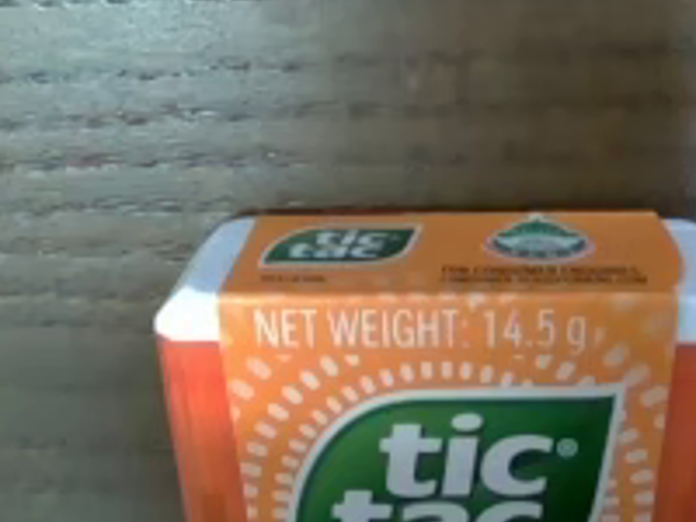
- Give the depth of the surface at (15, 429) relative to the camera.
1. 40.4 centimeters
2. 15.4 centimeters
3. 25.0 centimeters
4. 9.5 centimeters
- 4.
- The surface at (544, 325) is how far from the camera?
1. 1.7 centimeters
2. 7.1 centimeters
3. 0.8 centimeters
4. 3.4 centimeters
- 2.
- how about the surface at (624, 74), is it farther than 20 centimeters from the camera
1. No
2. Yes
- 1.
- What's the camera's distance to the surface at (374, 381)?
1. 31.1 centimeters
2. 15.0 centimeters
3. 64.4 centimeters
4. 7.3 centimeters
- 4.
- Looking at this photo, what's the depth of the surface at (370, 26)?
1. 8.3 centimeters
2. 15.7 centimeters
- 1.
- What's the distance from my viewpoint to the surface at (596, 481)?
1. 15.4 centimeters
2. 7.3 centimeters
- 2.
